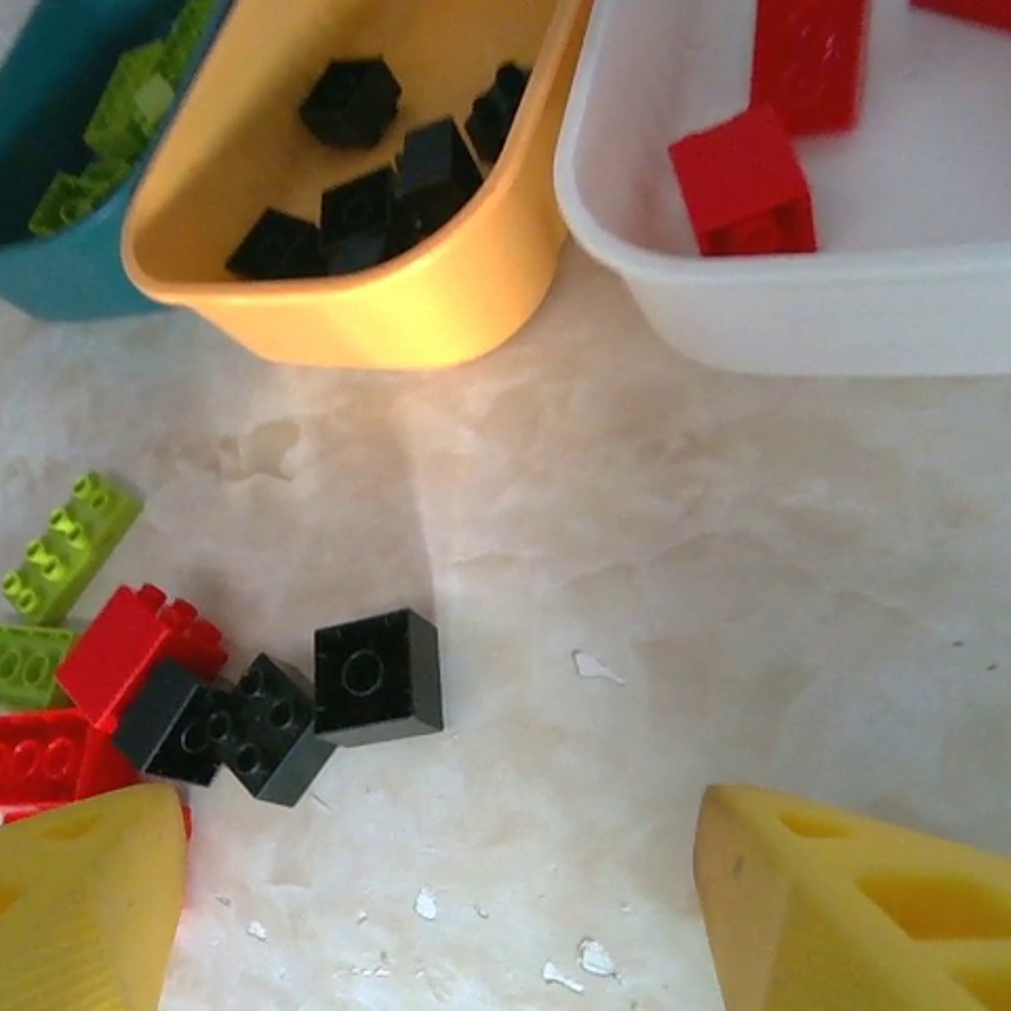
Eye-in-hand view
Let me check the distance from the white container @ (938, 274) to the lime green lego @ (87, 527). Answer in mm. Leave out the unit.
296

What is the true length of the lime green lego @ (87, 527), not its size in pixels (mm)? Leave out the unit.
62

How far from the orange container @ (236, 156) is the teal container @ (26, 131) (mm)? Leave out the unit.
174

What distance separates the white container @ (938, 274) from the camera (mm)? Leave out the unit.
166

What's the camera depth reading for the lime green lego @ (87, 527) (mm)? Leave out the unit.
330

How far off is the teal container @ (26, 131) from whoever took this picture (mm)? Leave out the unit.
439

